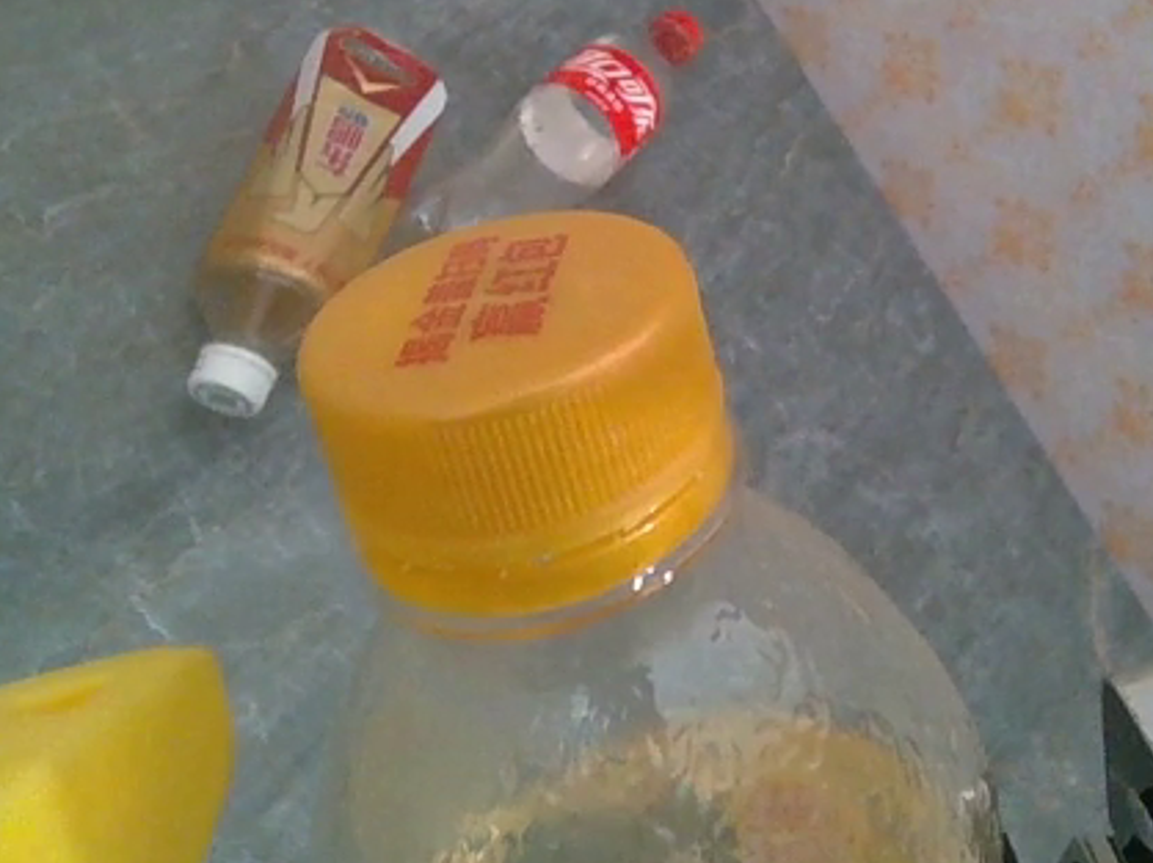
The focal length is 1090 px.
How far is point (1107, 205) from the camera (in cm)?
68.1
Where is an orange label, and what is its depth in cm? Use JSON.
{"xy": [326, 180], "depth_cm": 45.7}
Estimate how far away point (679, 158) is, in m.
0.655
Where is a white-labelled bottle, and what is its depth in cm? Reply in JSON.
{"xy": [591, 117], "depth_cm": 56.0}
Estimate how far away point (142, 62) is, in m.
0.511
